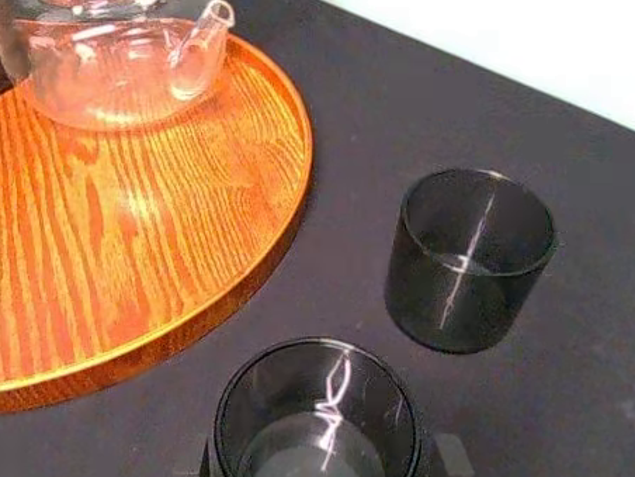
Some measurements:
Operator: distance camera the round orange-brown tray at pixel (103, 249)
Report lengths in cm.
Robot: 28.9 cm
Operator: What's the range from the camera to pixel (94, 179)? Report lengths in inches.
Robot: 12.9 in
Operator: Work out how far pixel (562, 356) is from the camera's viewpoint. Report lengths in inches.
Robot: 10.0 in
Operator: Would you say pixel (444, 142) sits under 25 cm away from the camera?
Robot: no
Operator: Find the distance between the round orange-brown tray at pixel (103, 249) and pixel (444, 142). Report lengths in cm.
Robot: 21.7 cm
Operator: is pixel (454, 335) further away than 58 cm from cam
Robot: no
